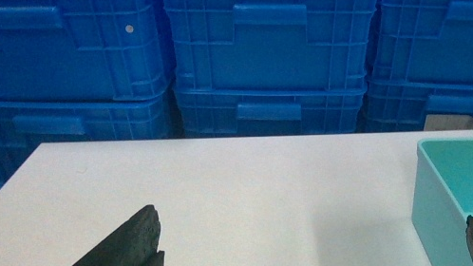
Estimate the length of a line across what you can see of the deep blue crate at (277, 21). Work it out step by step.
Actual size ≈ 28.6 cm
Endpoints: (171, 21), (369, 21)
Apparent size = 369 − 171 = 198 px
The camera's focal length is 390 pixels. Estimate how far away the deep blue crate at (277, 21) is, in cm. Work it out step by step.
Depth = focal length × actual size / apparent size = 390 × 28.6 / 198 = 56.3 cm
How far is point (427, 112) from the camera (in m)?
0.67
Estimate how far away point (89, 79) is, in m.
0.55
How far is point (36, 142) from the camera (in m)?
0.59
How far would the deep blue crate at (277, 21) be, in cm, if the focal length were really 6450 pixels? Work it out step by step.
Depth = focal length × actual size / apparent size = 6450 × 28.6 / 198 = 931.7 cm
